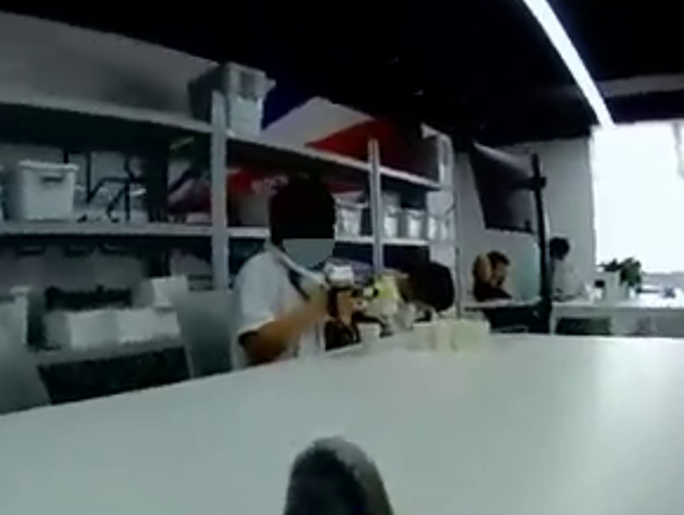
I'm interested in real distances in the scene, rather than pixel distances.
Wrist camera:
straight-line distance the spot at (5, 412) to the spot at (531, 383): 57.3 in
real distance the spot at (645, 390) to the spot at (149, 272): 105.8 in
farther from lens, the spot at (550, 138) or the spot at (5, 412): the spot at (550, 138)
